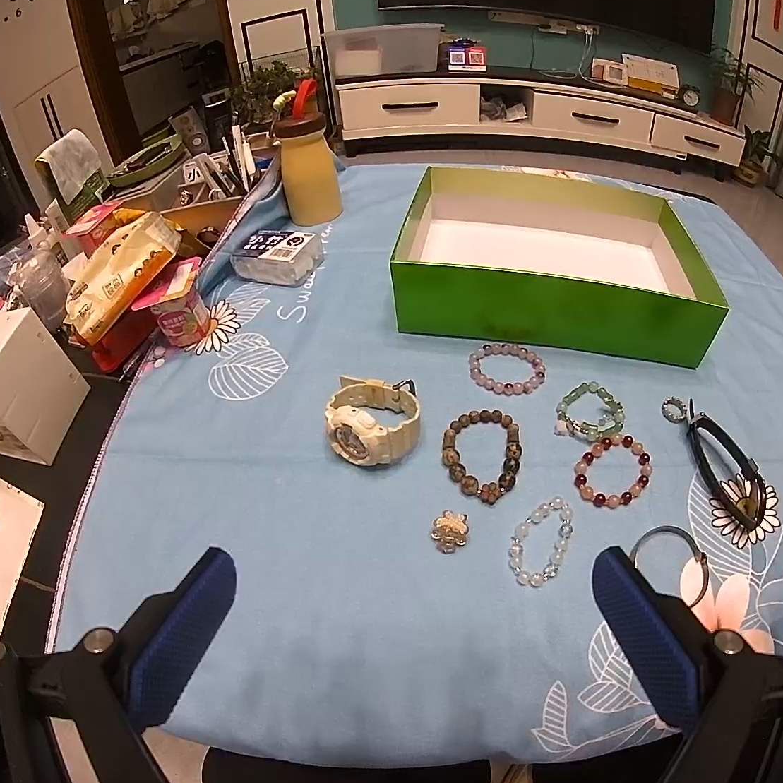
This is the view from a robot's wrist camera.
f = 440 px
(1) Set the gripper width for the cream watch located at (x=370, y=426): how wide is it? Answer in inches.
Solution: 2.4
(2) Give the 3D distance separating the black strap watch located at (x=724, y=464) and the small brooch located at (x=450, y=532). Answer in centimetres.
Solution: 22.3
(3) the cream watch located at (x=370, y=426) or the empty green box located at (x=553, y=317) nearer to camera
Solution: cream watch
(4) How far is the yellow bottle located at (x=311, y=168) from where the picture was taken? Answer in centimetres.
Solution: 43.6
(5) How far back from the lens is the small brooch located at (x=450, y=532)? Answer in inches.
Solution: 9.9
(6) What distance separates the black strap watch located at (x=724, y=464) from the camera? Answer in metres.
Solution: 0.273
